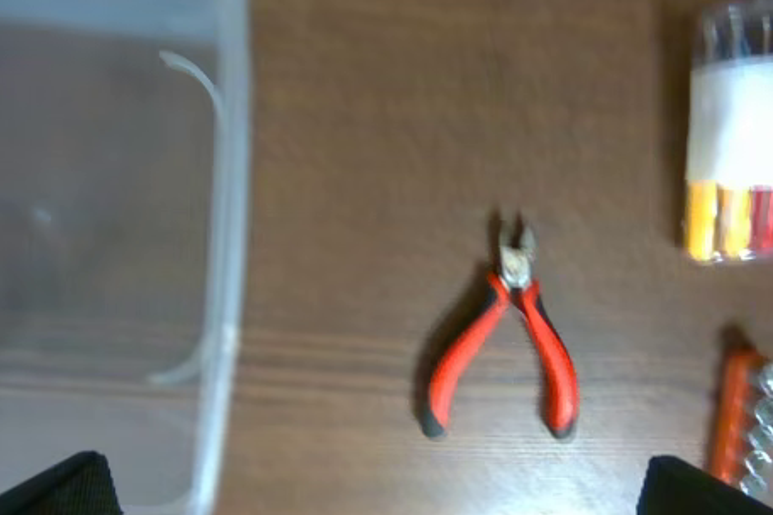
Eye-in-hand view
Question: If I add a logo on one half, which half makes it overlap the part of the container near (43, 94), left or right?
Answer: left

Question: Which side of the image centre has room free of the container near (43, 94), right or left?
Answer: right

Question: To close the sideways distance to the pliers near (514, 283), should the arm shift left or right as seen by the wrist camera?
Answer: right

